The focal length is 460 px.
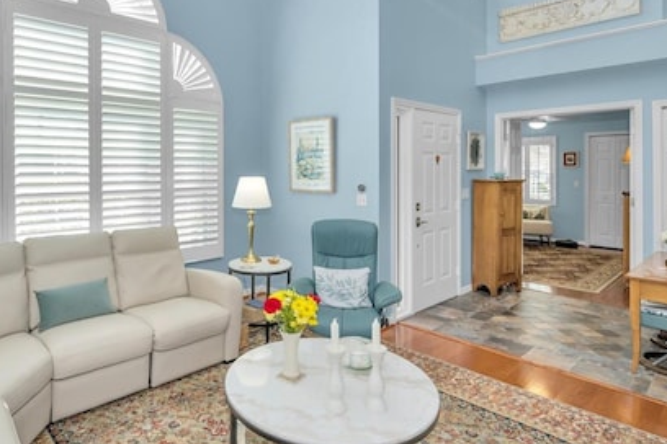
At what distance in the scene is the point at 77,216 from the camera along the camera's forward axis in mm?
3406

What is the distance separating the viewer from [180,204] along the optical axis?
4.13 meters

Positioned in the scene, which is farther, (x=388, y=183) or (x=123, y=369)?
(x=388, y=183)

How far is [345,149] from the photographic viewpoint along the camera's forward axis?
13.9ft

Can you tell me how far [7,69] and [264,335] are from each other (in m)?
2.90

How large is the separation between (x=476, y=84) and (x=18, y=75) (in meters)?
4.80

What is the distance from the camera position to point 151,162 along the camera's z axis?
3865mm

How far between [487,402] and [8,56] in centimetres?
395

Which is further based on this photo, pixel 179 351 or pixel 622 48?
pixel 622 48

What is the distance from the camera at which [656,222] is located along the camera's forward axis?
17.3ft

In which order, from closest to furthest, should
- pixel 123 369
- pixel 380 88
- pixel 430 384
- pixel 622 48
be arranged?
pixel 430 384 → pixel 123 369 → pixel 380 88 → pixel 622 48

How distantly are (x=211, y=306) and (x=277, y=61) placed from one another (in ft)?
8.88

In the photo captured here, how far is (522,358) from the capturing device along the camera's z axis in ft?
12.6

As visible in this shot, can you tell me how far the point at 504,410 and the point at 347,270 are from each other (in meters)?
1.31

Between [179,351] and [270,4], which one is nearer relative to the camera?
[179,351]

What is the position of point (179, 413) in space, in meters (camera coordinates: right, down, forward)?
(-0.92, 1.11, 2.66)

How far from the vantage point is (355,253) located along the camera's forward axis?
3.70 meters

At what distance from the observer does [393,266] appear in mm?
4382

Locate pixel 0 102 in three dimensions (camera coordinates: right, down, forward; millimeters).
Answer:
(-2383, -854, 2870)

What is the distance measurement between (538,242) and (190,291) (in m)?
7.78

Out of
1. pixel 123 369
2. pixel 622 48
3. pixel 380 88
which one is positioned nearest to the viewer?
pixel 123 369

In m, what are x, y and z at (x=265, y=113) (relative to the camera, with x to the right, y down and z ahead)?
(-0.75, -1.18, 4.80)

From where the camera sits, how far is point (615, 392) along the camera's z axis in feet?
11.0
